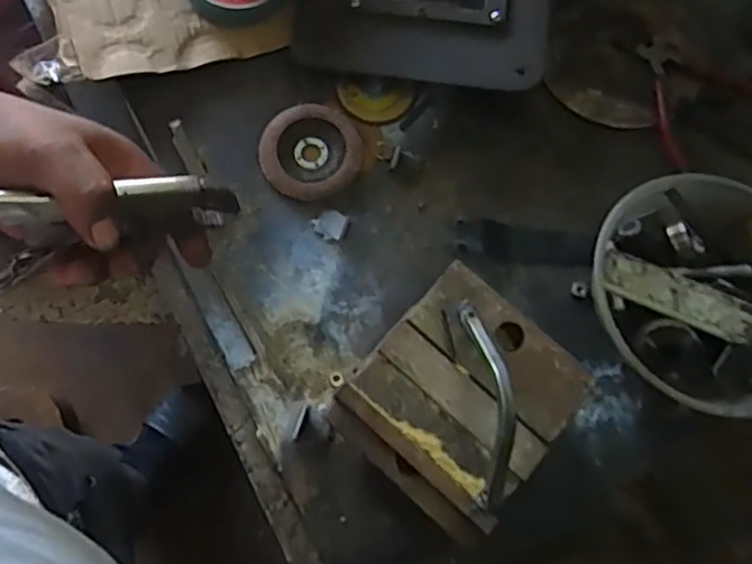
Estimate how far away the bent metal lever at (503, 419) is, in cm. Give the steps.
Edges: (467, 303), (496, 509)
Physical size ≈ 13.8 cm
Apparent size = √((496 - 467)² + (509 - 303)²) = 208 px
Focal length ≈ 690 px
Depth = focal length × physical size / apparent size = 690 × 13.8 / 208 = 45.8 cm
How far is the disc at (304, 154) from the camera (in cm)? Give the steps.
Edges: (257, 152), (365, 152)
Physical size ≈ 9.2 cm
Apparent size = 365 - 257 = 108 px
Depth = focal length × physical size / apparent size = 690 × 9.2 / 108 = 58.8 cm
